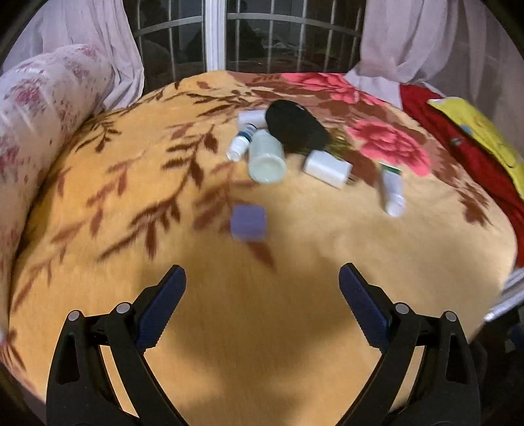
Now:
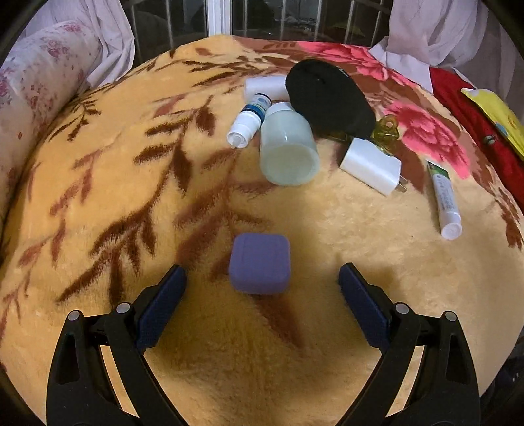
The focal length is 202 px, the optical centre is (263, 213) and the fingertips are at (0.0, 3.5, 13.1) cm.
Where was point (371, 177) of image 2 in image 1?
[326, 176]
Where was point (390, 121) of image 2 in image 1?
[342, 136]
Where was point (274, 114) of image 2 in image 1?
[258, 137]
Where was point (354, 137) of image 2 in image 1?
[314, 150]
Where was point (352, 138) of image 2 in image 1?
[313, 151]
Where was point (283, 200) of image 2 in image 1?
[264, 191]
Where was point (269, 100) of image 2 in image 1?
[255, 128]
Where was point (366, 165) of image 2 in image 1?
[322, 169]
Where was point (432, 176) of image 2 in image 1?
[383, 173]
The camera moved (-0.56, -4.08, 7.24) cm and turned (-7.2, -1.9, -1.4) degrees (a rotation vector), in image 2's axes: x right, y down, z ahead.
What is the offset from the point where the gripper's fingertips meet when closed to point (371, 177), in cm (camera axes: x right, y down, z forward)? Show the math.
Same point in image 1: (326, 176)
Lens distortion: too large to triangulate
Estimated depth ≈ 15.1 cm
Right of the camera ≈ 9.1 cm
Down from the camera ≈ -3.0 cm
From the fingertips = (right, down, depth) - fingertips = (9.1, -3.0, 15.1) - (0.0, 3.5, 13.1) = (9.1, -6.5, 2.0) cm
Between the fingers? no
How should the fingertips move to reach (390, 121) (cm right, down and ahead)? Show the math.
Same point in image 1: (342, 136)
Lens distortion: too large to triangulate
Estimated depth ≈ 15.0 cm
Right of the camera ≈ 12.1 cm
Down from the camera ≈ -8.7 cm
From the fingertips = (right, down, depth) - fingertips = (12.1, -8.7, 15.0) - (0.0, 3.5, 13.1) = (12.1, -12.2, 1.9) cm
Between the fingers? no
